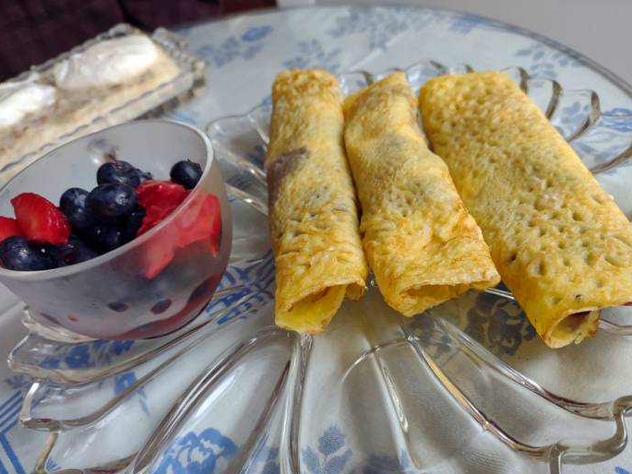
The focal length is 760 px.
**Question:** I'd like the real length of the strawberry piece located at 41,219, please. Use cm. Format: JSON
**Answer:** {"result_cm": 3}

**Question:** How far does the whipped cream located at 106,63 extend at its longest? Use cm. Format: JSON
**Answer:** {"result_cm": 7}

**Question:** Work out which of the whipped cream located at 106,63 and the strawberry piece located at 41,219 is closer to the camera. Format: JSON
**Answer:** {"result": "strawberry piece"}

